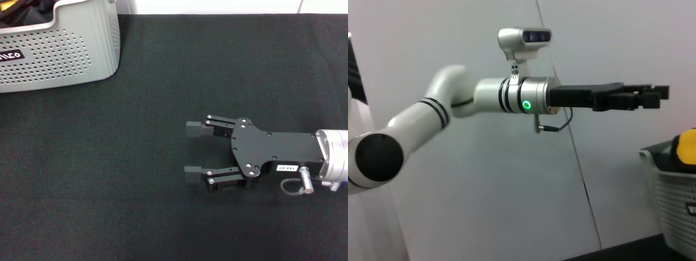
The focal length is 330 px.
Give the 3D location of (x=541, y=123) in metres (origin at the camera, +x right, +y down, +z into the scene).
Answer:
(0.040, -0.013, 0.670)

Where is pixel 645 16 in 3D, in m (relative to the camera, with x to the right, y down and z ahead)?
(0.258, -0.239, 0.699)

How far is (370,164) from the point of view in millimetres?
373

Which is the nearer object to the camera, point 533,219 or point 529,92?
point 529,92

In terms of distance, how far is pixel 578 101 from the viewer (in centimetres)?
44.9

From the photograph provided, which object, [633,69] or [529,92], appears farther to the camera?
[633,69]

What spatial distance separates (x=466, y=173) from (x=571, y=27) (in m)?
0.364

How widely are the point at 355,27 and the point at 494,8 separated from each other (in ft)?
0.894

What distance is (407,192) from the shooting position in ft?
2.130

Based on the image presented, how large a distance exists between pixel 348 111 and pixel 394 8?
342 millimetres

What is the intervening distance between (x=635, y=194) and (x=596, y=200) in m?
0.083

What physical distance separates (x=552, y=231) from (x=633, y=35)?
0.435 meters

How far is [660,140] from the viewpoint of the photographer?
0.692 meters

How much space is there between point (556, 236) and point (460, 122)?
0.297 metres

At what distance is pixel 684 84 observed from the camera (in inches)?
27.61

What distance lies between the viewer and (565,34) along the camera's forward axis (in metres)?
0.682

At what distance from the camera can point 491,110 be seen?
20.15 inches

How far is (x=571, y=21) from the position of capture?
2.244 ft

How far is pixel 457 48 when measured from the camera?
0.664m

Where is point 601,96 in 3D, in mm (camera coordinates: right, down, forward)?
(105, -44, 437)

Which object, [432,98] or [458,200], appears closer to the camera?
[432,98]
